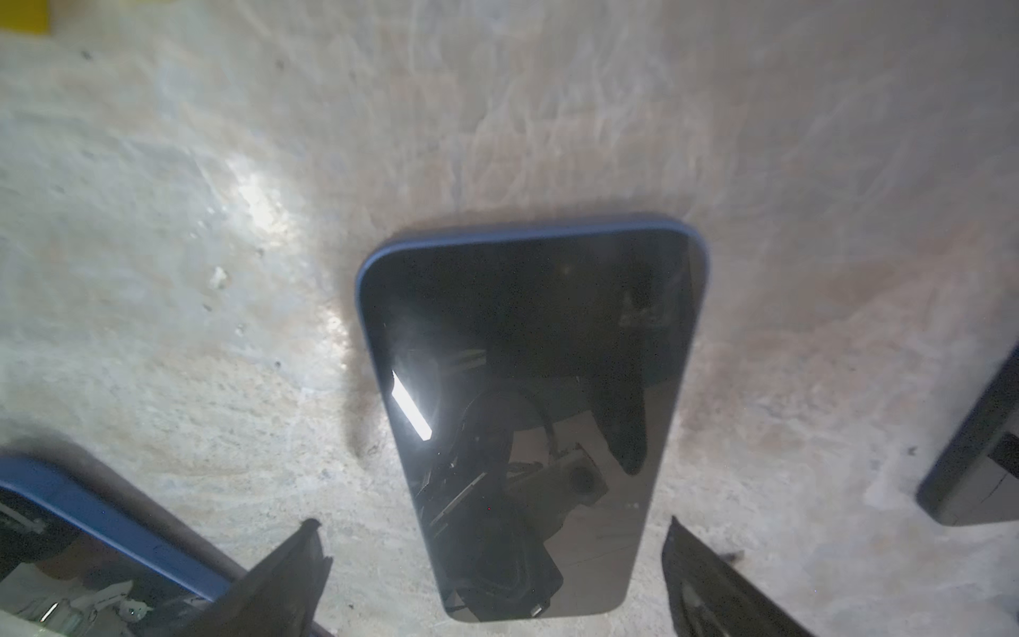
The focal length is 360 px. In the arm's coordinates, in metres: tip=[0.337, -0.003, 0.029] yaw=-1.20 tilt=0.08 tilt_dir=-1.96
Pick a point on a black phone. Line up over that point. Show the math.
Black phone: pixel (528, 330)
Going straight down, the gripper lands at: (496, 484)
Gap right in the image ≈ 0.008 m
Gap up in the image ≈ 0.049 m
Image right, in the arm's axes = (cos(yaw), sin(yaw)) = (cos(-1.20), sin(-1.20)) = (0.362, -0.932)
Image up, in the arm's axes = (-sin(yaw), cos(yaw)) = (0.932, 0.362)
Move = gap right · image right + gap up · image up = 0.008 · (0.362, -0.932) + 0.049 · (0.932, 0.362) = (0.049, 0.010) m
New position = tip + move = (0.337, -0.003) + (0.049, 0.010) = (0.386, 0.007) m
Distance to move = √(0.049² + 0.010²) = 0.050 m
Already lined up (within 0.02 m)? 0.050 ≥ 0.02, so no
